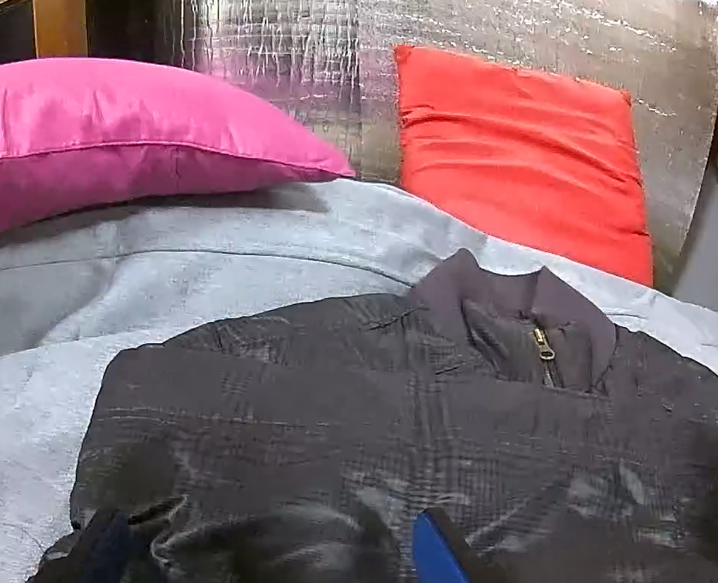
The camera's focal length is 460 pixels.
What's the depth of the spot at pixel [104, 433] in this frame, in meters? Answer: 0.167 m.
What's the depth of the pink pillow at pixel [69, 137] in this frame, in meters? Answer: 0.247 m.
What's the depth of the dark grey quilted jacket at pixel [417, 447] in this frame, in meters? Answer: 0.189 m.
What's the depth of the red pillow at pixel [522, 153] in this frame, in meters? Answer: 0.592 m.
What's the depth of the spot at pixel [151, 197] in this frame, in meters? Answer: 0.343 m.
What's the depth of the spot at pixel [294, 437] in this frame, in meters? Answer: 0.186 m.
